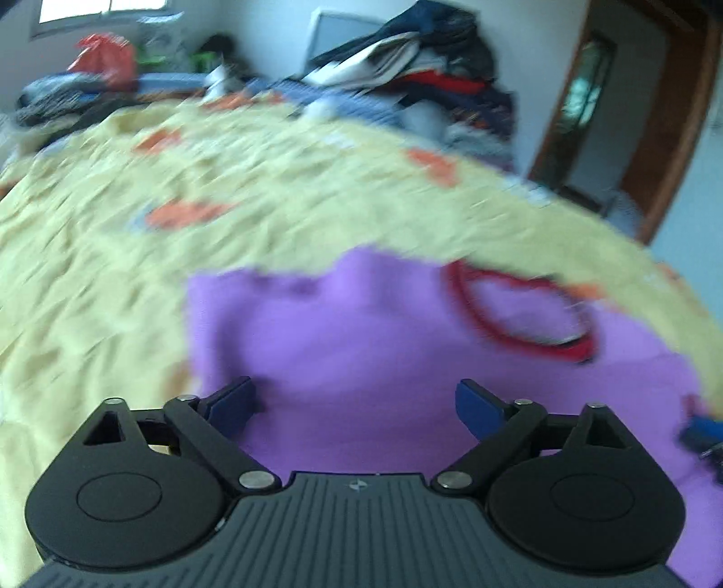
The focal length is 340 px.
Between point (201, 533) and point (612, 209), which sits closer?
point (201, 533)

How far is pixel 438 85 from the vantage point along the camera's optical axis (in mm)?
1508

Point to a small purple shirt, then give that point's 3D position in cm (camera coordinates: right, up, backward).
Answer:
[362, 344], at (0.3, -2.2, -17.7)

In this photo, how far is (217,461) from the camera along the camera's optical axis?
0.064 meters

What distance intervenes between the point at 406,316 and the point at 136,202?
251 millimetres

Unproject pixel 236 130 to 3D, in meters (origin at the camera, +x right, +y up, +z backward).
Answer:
(-0.177, 0.253, -0.423)

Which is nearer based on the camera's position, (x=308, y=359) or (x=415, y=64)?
(x=308, y=359)

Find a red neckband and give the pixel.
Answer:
(519, 312)

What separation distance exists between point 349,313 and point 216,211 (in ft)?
0.511

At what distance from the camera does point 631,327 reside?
27.1 cm

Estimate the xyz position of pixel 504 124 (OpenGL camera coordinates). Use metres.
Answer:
(0.867, 1.049, -1.640)

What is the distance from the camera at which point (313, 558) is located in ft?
0.133

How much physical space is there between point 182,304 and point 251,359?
64 millimetres

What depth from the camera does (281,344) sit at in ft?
0.545

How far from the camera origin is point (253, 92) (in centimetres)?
67.9

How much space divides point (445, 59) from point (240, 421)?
190.4 cm

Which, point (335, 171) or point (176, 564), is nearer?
point (176, 564)

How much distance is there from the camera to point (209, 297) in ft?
0.579

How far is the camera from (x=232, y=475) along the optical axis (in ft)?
0.198

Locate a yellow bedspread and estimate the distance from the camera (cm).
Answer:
(181, 190), 27.3 cm
